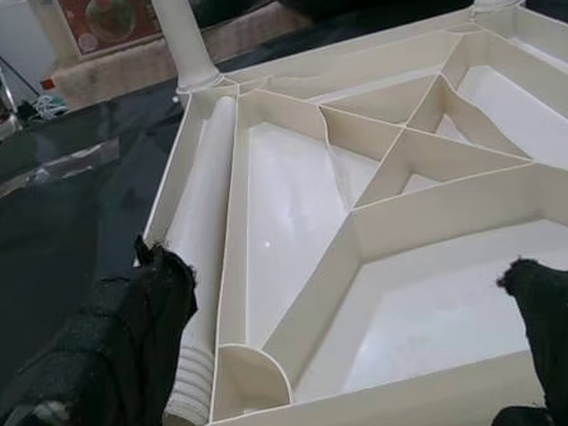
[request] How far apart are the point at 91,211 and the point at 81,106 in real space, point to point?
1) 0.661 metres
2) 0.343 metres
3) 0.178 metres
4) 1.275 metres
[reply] 1)
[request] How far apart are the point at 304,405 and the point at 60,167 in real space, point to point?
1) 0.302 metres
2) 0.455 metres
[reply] 2)
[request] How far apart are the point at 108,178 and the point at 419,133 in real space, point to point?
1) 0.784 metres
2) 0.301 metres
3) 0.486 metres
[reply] 2)
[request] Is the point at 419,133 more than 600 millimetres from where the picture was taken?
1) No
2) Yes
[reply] 1)
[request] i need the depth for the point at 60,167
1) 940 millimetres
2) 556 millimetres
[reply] 2)
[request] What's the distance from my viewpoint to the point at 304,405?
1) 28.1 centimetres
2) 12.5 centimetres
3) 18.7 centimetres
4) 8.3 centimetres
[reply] 3)
